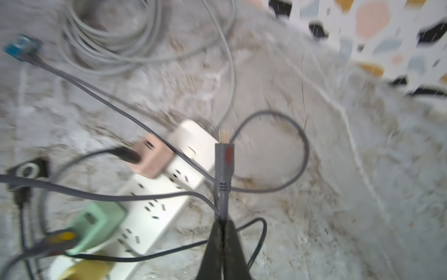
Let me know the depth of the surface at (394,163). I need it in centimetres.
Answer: The depth is 28.1 centimetres.
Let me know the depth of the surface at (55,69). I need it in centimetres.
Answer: The depth is 27.9 centimetres.
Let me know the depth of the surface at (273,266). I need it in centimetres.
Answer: The depth is 22.2 centimetres.
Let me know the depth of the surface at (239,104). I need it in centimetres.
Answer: The depth is 29.0 centimetres.
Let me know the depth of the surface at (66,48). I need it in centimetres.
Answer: The depth is 28.9 centimetres.
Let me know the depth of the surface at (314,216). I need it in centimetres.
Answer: The depth is 24.5 centimetres.
